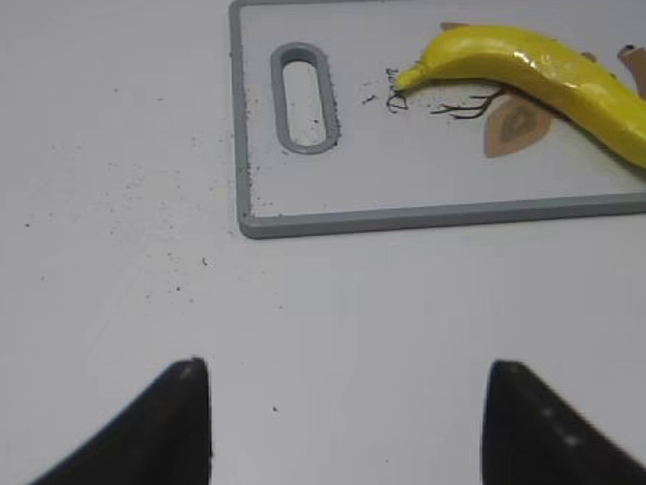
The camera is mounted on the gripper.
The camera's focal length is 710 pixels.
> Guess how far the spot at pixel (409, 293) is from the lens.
15.6 in
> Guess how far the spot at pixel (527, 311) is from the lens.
15.2 in
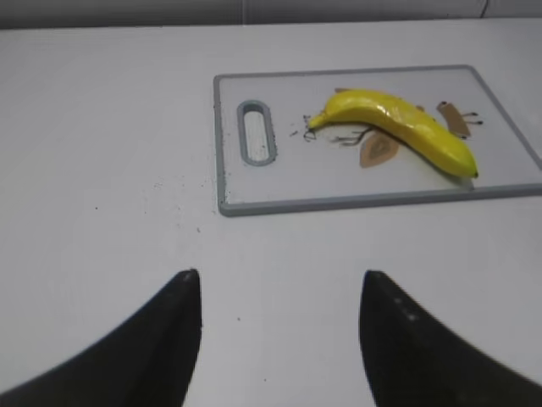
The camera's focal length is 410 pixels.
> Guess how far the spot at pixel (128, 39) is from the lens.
25.1 in
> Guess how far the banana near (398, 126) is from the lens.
18.5 in
